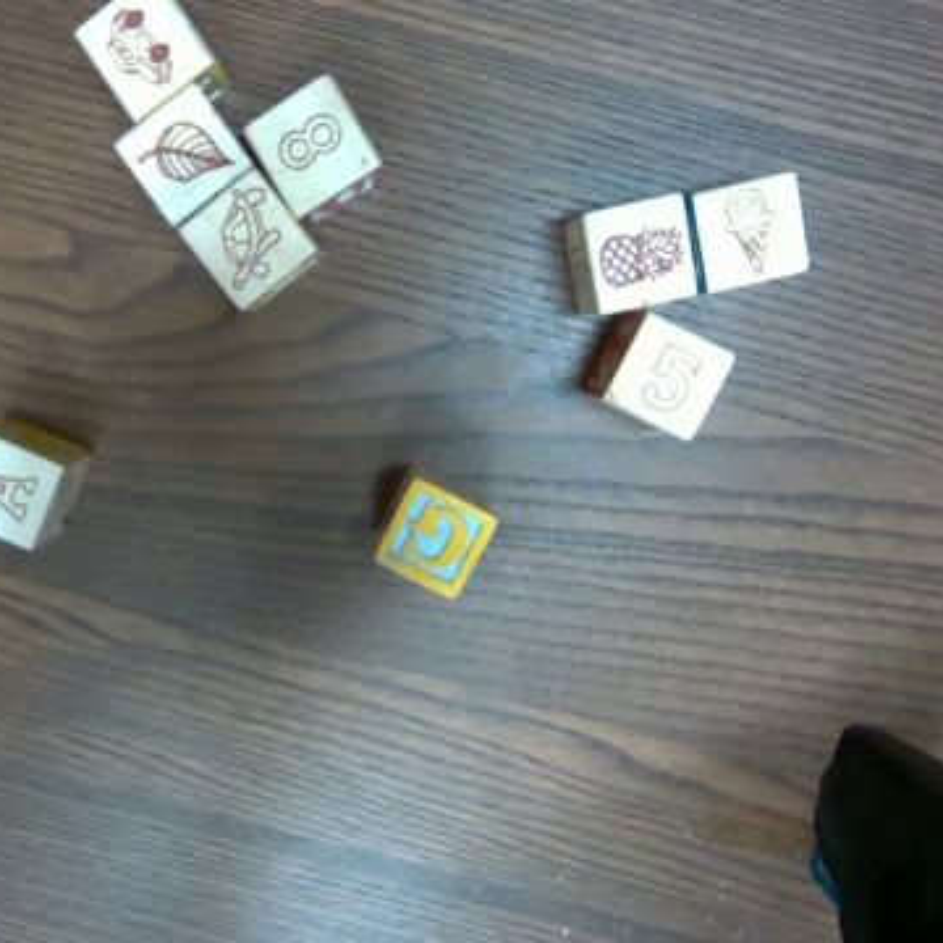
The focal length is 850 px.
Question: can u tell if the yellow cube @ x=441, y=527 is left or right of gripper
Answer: right

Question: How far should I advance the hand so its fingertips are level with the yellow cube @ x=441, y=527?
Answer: 0.16 m

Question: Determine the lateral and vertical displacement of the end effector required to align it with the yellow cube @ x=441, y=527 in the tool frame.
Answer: right: 0.02 m; down: 0.06 m

